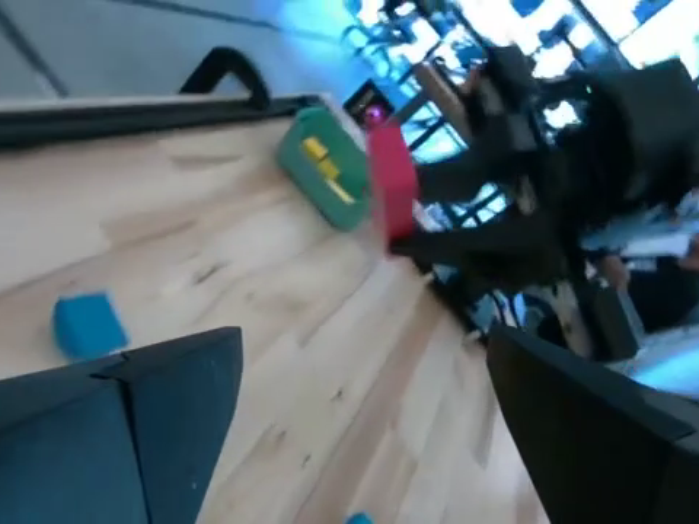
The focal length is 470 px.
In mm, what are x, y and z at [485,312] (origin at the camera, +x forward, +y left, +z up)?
(718, -203, -76)

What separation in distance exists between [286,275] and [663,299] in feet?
7.756

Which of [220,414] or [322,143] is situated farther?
[322,143]

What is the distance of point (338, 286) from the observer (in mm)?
523

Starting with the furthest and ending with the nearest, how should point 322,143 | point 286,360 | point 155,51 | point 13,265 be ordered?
point 155,51 → point 322,143 → point 286,360 → point 13,265

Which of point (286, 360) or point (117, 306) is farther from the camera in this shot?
point (286, 360)

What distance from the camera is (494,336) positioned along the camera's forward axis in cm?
10.6

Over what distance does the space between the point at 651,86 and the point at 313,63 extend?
3856 millimetres

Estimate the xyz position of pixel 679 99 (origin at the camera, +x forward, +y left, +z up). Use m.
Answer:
(0.194, -0.131, 0.065)

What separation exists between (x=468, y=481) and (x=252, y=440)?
26.8 centimetres

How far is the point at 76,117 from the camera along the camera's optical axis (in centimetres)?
36.3

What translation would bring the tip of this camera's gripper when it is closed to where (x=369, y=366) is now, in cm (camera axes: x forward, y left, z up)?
(37.0, -1.5, -8.5)

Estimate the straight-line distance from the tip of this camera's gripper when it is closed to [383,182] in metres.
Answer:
0.098

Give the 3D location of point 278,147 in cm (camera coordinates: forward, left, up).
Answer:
(57.8, 8.8, 14.0)

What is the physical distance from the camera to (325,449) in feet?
1.230

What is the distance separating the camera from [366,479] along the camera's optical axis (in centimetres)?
38.7

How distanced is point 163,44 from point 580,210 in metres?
2.523

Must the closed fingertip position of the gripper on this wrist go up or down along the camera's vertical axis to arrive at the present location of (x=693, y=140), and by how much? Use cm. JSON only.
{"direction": "up", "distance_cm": 6.7}

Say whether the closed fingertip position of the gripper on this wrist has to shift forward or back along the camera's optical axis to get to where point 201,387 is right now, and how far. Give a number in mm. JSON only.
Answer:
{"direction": "back", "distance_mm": 31}

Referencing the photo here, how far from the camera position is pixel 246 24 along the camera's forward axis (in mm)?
3227

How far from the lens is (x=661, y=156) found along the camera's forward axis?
19.1cm

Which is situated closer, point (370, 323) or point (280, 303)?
point (280, 303)

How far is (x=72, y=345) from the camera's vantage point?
0.856ft

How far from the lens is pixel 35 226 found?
30.1cm

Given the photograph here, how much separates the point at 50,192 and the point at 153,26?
2423 mm

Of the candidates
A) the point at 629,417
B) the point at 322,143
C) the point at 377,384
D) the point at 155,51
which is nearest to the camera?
the point at 629,417

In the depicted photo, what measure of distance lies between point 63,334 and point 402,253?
0.655ft
